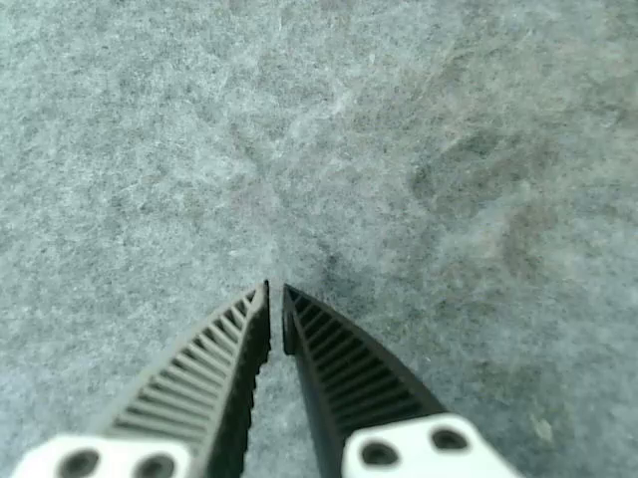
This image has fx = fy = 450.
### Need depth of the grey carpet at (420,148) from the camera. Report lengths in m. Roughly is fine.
Approximately 0.18 m.

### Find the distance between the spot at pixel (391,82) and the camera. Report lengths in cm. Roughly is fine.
Somewhere near 19 cm.

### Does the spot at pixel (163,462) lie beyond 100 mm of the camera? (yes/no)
No

